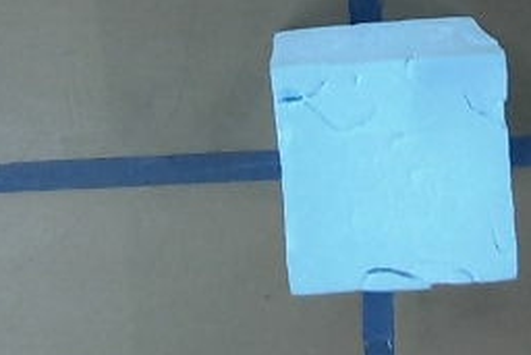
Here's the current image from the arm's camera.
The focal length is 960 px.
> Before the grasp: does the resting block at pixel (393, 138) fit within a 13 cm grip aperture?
yes
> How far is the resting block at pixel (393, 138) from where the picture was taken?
24.4 cm
